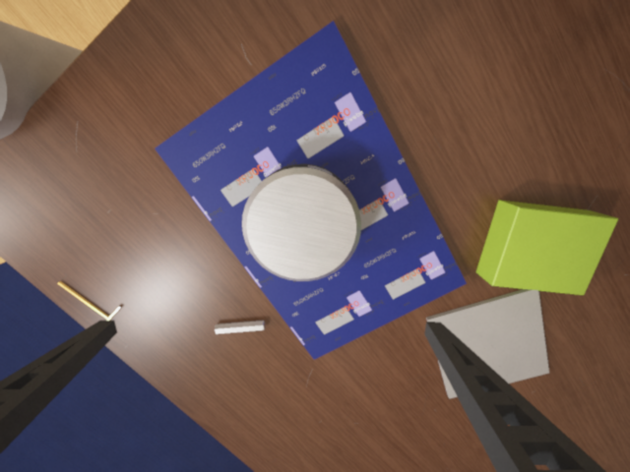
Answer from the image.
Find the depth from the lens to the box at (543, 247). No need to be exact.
9 in

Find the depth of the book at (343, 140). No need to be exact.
9 in

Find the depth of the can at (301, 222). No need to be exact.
8 in

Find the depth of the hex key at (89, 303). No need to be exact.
11 in

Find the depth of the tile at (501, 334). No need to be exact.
11 in

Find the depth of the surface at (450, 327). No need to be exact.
11 in

